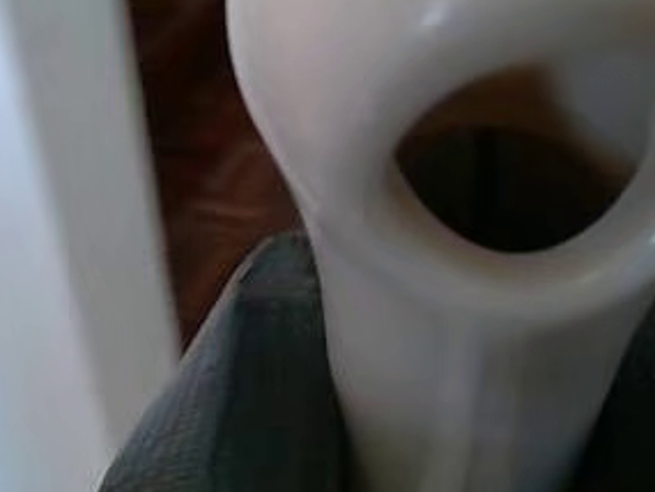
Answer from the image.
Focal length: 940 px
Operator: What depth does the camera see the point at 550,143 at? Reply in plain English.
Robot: Looking through the camera, the point at 550,143 is about 2.4 in away.
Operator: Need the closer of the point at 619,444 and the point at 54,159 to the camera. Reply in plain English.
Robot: Measured from the camera, the closer of the point at 619,444 and the point at 54,159 is the point at 619,444.
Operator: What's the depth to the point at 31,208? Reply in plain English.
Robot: The estimated depth of the point at 31,208 from the camera is 28.6 in.
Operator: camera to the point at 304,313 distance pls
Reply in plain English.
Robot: The point at 304,313 appears at a camera distance of 2.9 in.
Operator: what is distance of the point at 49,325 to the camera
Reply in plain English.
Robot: From where the picture was taken, the point at 49,325 is about 31.2 in away.
